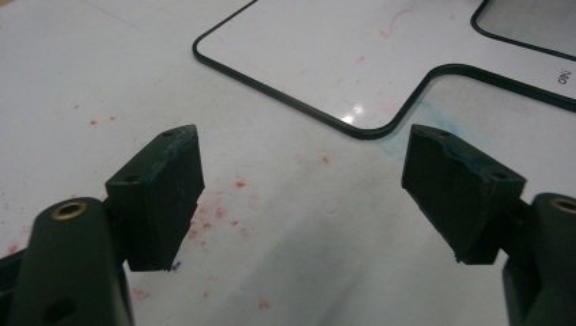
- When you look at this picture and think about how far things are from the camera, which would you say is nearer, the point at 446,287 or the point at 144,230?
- the point at 144,230
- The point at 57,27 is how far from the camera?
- 10 inches
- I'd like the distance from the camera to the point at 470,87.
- 7 inches
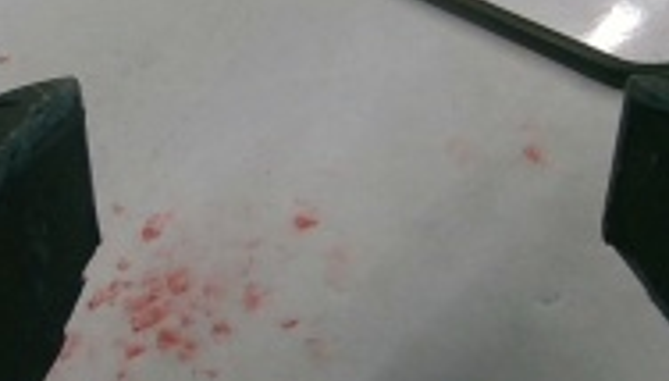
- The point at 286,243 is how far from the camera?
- 6 inches
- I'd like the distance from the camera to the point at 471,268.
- 5 inches
